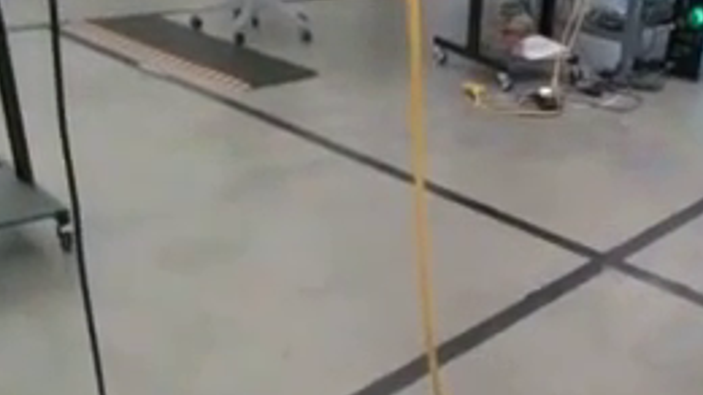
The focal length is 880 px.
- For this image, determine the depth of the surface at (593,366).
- about 2.20 m
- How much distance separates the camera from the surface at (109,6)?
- about 5.21 m
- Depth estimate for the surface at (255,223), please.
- about 2.94 m
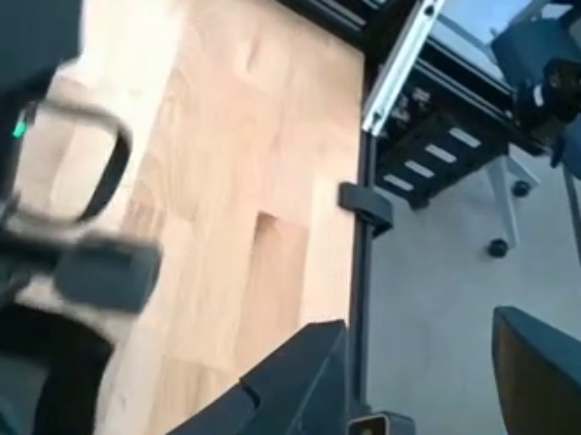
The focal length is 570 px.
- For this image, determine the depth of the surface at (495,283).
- about 1.77 m
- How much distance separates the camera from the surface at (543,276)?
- about 1.92 m
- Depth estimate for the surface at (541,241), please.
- about 2.01 m
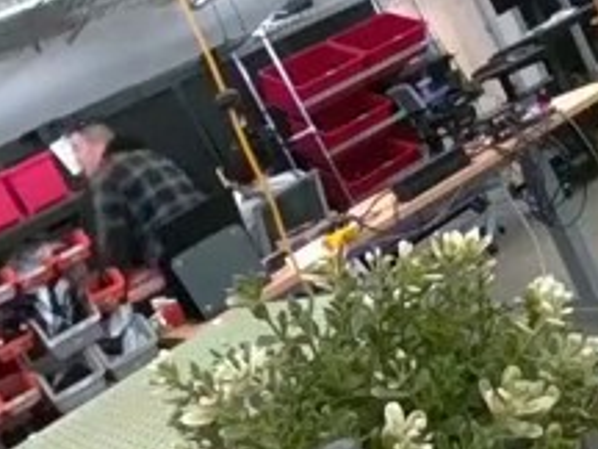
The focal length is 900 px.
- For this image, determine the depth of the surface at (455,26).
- about 4.73 m
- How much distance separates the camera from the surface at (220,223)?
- about 2.43 m
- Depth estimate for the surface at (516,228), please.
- about 3.60 m
